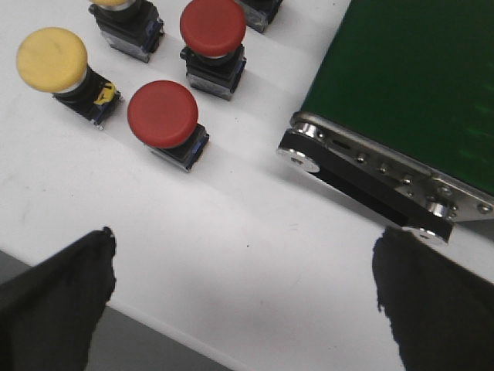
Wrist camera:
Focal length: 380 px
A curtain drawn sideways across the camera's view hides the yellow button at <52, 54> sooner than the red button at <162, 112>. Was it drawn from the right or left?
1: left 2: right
1
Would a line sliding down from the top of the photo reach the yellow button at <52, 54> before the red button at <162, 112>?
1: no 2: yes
2
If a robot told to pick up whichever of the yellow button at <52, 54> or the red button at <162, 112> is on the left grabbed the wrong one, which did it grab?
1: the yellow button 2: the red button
2
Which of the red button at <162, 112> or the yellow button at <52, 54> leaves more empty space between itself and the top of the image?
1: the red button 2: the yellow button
1
